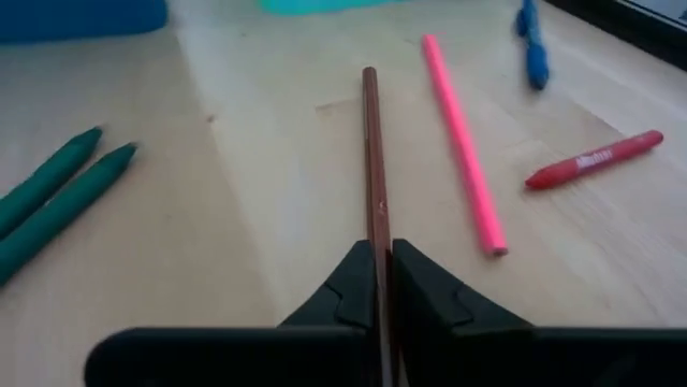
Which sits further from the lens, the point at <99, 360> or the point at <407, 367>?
The point at <407, 367>.

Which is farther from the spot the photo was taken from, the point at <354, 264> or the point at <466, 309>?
The point at <354, 264>.

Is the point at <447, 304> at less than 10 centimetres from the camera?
Yes.

